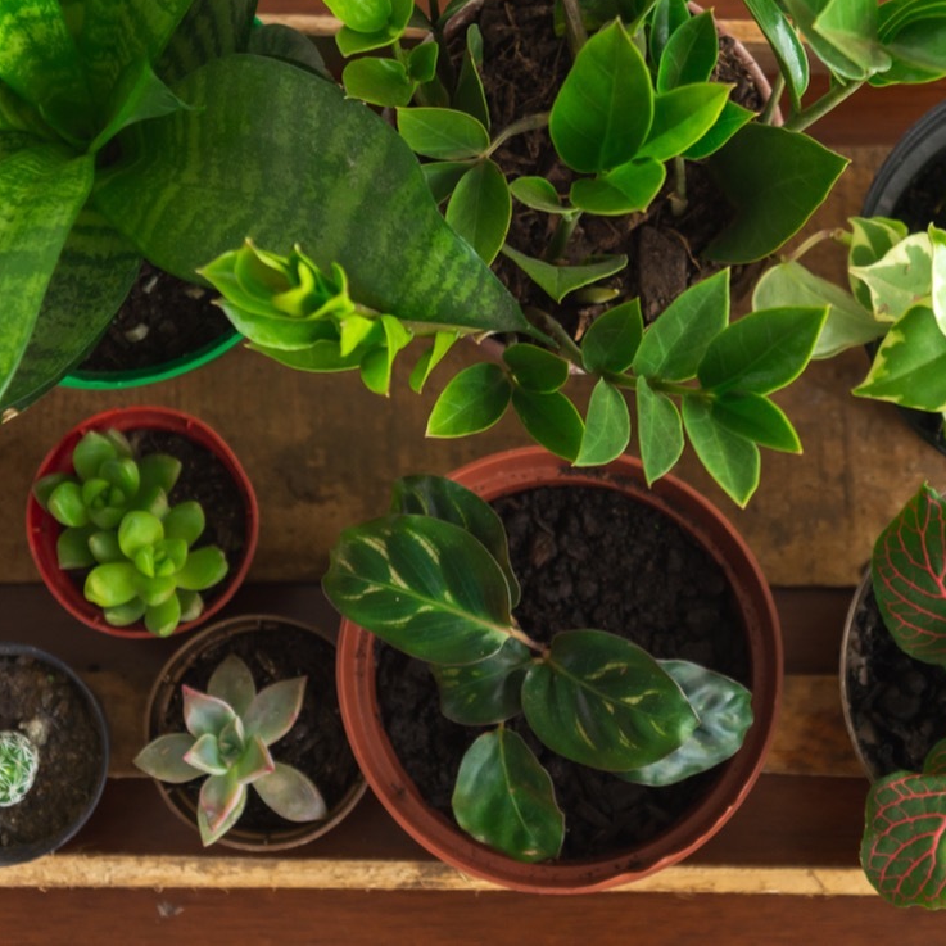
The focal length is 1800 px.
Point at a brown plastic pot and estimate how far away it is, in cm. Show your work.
Position in the image: (728, 775)
Endpoints: (431, 852), (731, 525)
Apparent size = √((731 - 431)² + (852 - 525)²) = 444 px
True size ≈ 14.2 cm
Depth = focal length · true size / apparent size = 1800 · 14.2 / 444 = 57.6 cm
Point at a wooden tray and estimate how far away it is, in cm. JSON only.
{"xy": [782, 524], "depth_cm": 62.4}
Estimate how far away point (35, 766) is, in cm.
60.6
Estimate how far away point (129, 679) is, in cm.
62.9
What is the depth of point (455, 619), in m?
0.524
